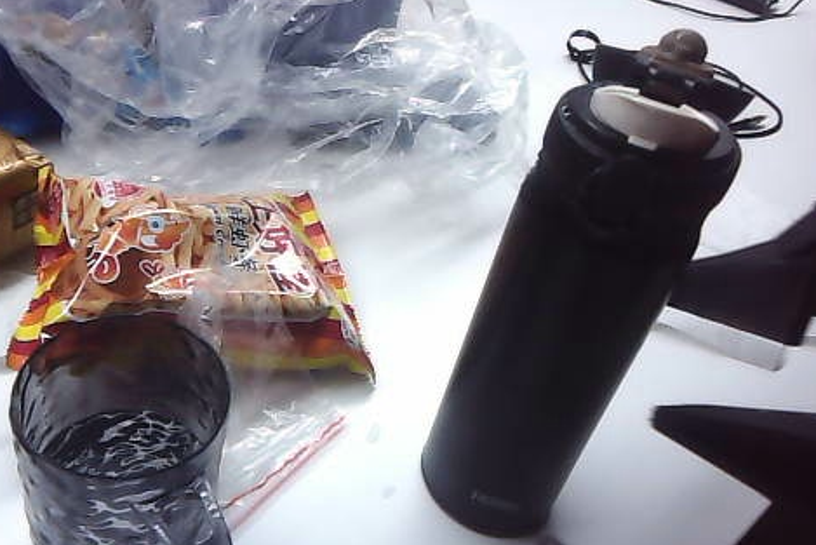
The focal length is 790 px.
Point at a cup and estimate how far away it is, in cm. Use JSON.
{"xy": [120, 401], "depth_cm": 33.2}
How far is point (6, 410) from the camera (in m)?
0.39
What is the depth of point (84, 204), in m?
0.40
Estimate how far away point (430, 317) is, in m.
0.48
